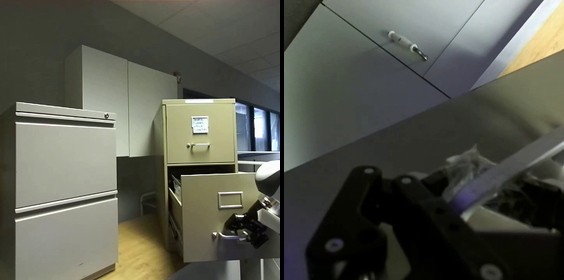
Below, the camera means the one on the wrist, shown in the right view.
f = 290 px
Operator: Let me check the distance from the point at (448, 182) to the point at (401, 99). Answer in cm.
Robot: 47.2 centimetres
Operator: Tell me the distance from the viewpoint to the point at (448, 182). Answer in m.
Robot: 0.124 metres
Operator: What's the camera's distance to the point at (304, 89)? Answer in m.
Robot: 0.782 metres
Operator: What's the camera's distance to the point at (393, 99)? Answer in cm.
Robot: 59.2 centimetres
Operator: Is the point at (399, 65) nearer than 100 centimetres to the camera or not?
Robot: yes
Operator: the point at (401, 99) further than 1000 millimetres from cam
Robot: no
